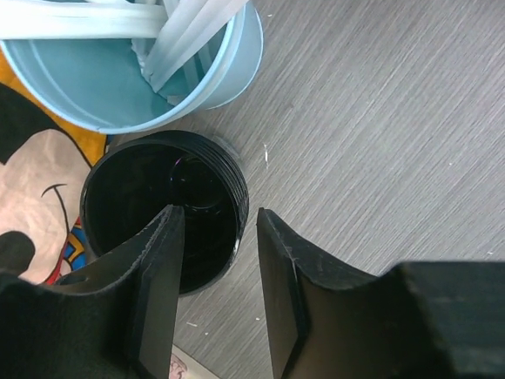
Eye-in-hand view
What is the Euclidean distance from the gripper fingertips to the black cup seen at (158,170), in cm? 12
Compute the distance along the gripper's forward axis from the finger tips to the blue cup seen at (90,80). Give it in cm. 7
What lateral offset do the fingertips have to make up to be aligned with the blue cup seen at (90,80), in cm? Count right as positive. -7
